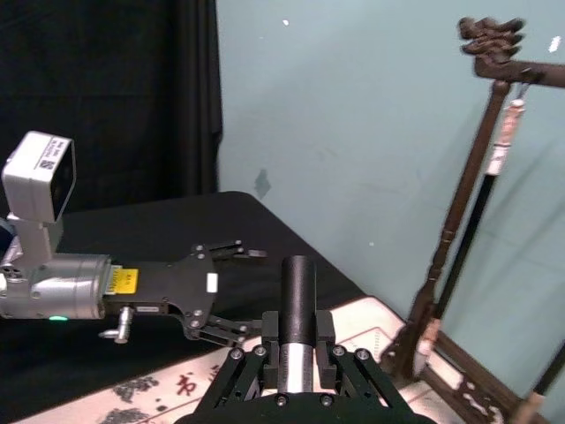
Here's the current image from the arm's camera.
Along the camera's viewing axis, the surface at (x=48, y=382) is 359 millimetres out.
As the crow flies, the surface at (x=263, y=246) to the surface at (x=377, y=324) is 254 millimetres.
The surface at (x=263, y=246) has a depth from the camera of 647 millimetres.
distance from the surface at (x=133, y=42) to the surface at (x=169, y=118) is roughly 191 millimetres
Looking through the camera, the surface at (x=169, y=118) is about 903 millimetres away.
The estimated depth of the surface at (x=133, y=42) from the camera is 780 millimetres.
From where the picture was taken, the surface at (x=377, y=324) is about 477 millimetres away.
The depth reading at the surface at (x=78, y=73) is 735 millimetres.
